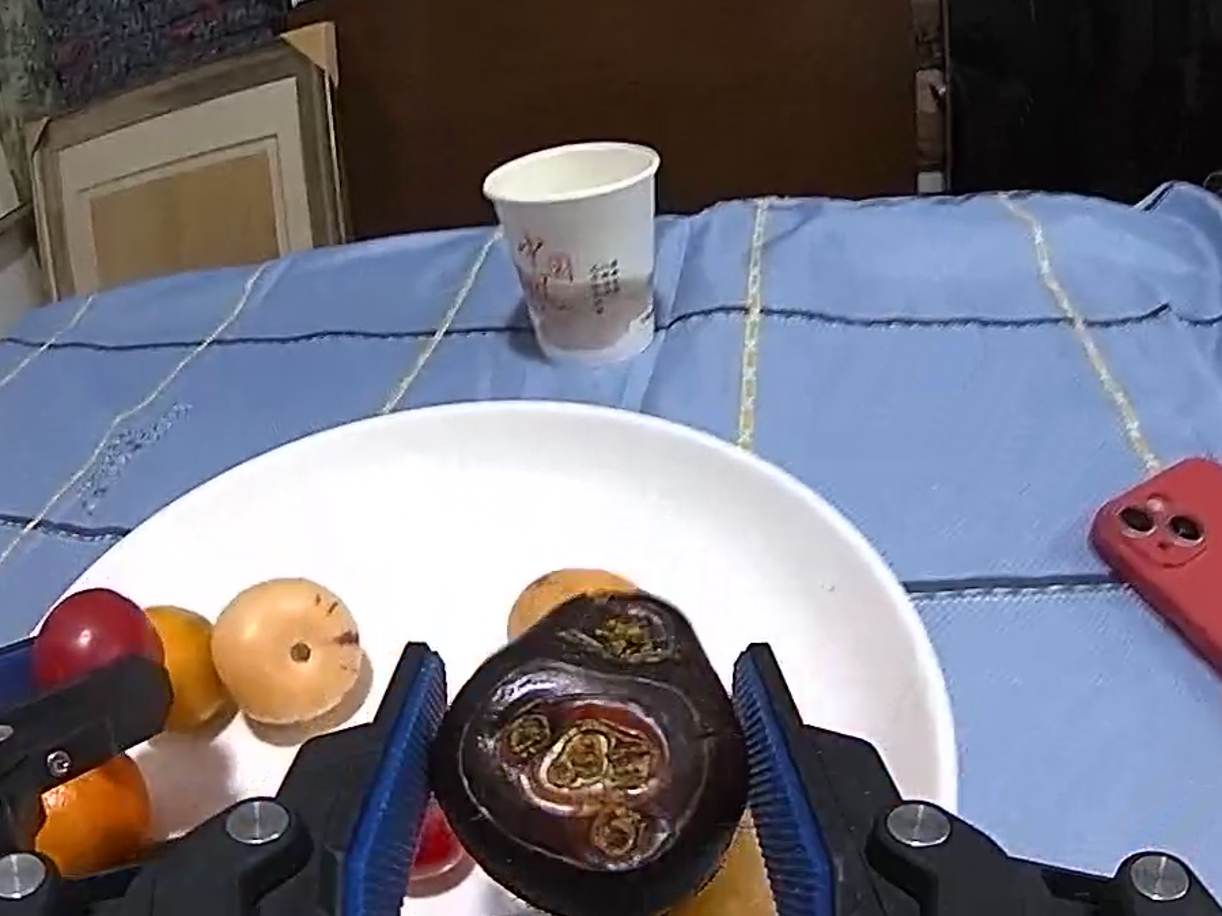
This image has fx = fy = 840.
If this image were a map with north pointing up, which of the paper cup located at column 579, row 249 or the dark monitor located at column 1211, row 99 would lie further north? the dark monitor
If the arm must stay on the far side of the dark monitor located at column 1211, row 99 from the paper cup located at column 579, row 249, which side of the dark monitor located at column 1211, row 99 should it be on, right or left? right
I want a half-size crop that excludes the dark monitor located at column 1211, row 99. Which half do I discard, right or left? right
